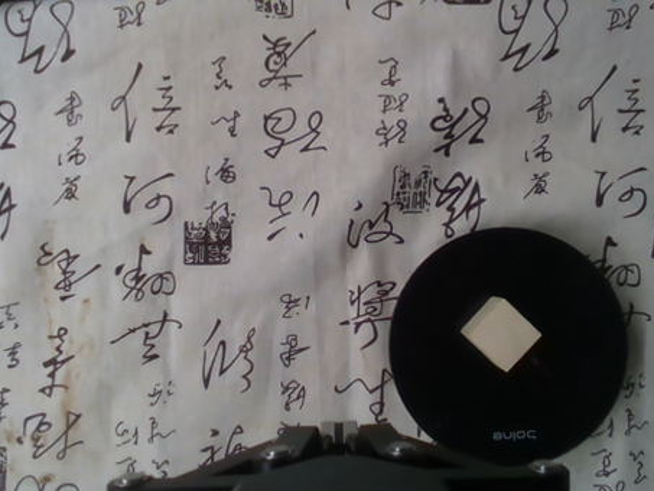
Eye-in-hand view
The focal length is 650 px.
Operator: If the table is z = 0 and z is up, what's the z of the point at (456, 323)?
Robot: 17 mm
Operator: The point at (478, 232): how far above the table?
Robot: 16 mm
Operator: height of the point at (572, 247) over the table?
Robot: 16 mm
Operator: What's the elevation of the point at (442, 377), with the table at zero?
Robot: 17 mm
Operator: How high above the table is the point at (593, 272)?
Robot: 16 mm
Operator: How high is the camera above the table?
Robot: 422 mm
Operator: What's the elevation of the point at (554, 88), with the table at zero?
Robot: 0 mm
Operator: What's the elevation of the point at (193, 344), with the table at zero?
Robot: 0 mm
